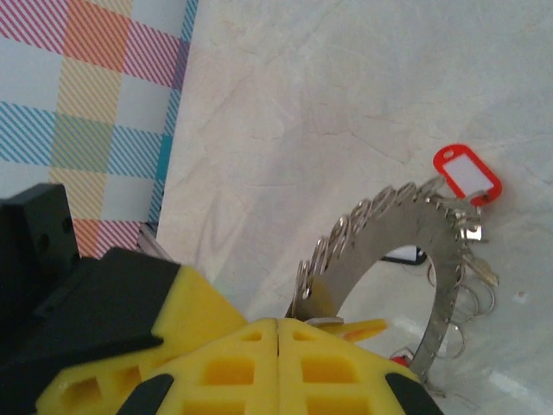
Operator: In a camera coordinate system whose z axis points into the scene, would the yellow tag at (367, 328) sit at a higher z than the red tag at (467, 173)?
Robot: no
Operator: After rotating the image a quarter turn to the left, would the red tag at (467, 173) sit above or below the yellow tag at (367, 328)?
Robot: above
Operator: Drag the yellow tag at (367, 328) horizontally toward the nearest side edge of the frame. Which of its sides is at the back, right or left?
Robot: left
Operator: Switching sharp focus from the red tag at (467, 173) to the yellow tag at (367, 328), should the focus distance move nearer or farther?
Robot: nearer
